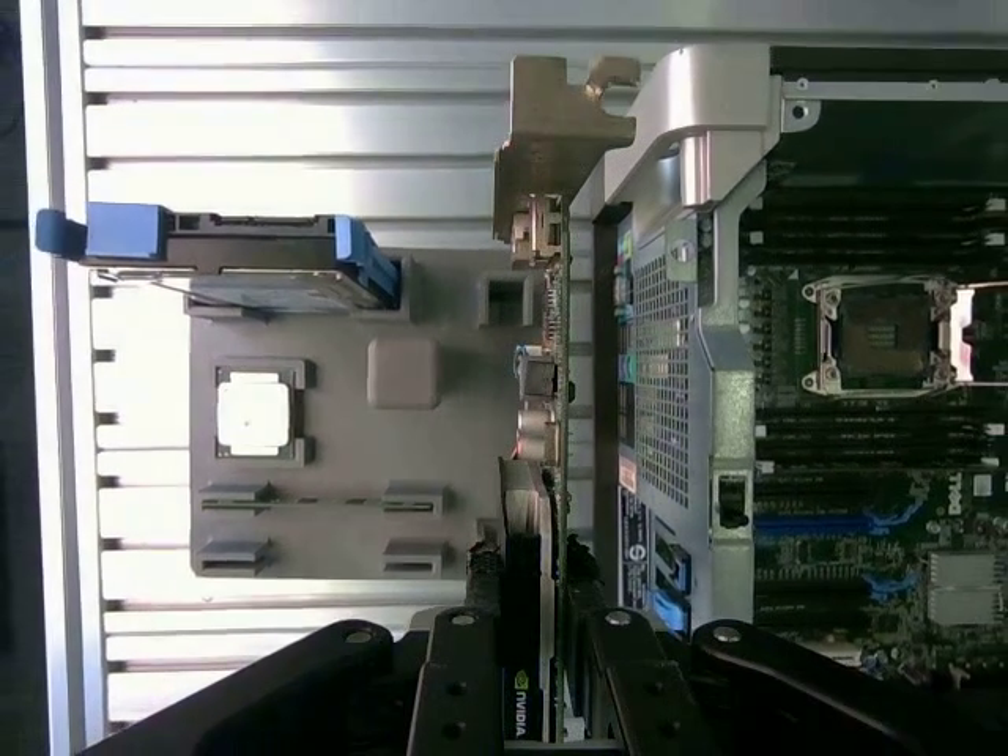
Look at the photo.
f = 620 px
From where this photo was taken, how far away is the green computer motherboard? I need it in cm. Approximately 38.1 centimeters.
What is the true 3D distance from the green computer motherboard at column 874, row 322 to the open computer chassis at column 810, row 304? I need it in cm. My estimate is 4.2 centimeters.
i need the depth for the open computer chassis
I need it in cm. Approximately 38.1 centimeters.
